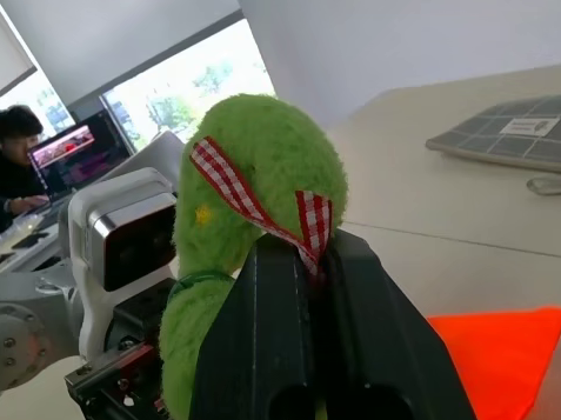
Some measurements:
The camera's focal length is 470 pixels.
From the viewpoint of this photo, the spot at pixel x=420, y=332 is 68 millimetres away.
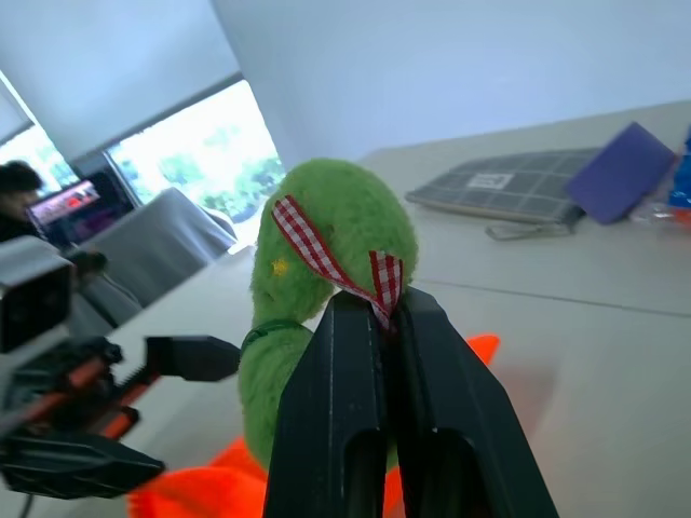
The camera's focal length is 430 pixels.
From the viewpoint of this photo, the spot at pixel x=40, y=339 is 215 millimetres away.
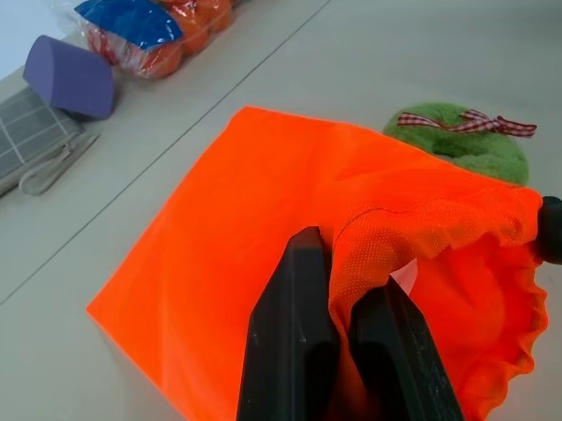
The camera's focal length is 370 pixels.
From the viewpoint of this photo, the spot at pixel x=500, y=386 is 104 millimetres away.
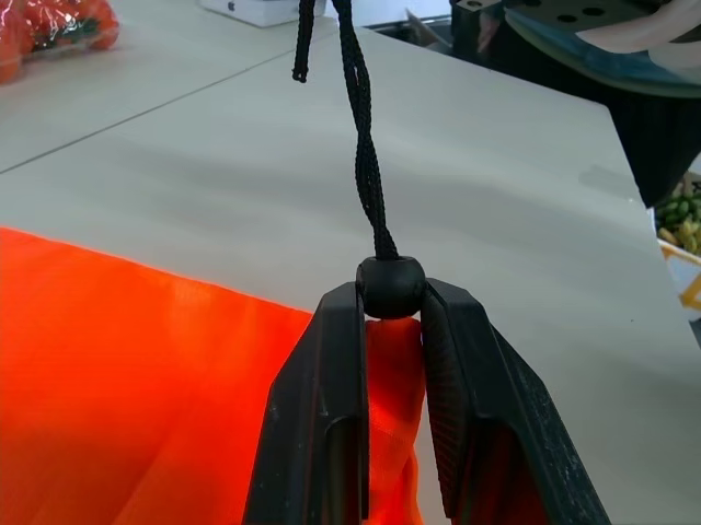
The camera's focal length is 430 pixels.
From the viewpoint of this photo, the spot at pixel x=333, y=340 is 72 millimetres away.
